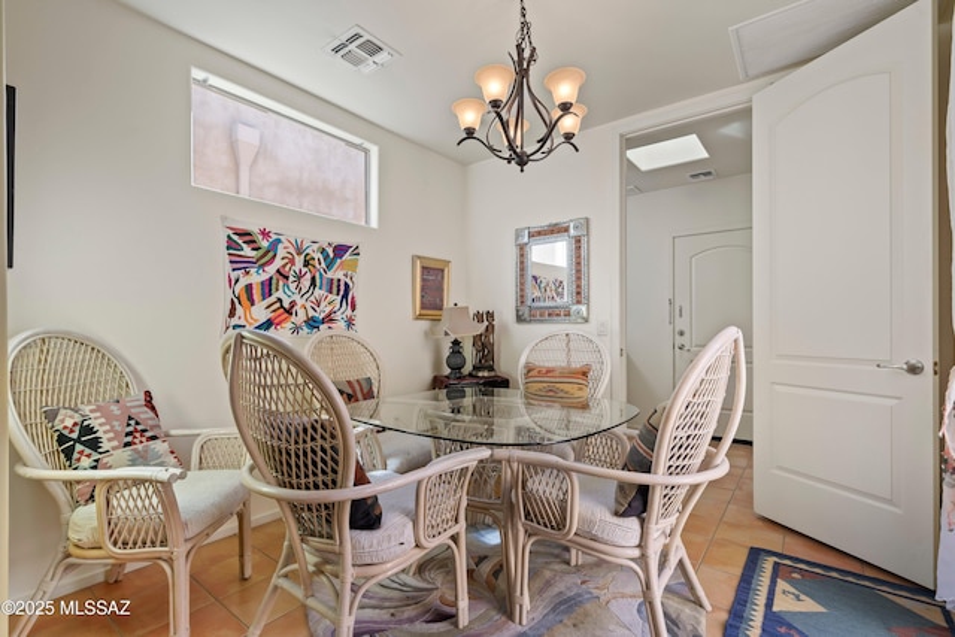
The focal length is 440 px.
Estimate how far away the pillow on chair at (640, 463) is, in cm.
135.0
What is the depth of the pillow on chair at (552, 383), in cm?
241.6
